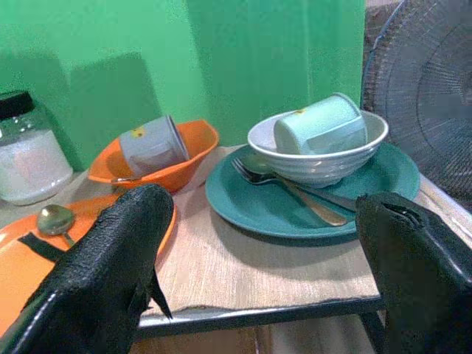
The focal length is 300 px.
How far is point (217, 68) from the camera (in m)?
0.46
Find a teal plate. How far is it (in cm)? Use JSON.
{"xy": [264, 209], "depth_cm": 32.7}
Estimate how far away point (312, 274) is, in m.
0.24
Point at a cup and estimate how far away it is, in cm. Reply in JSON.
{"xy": [328, 127], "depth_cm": 30.6}
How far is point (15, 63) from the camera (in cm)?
46.2
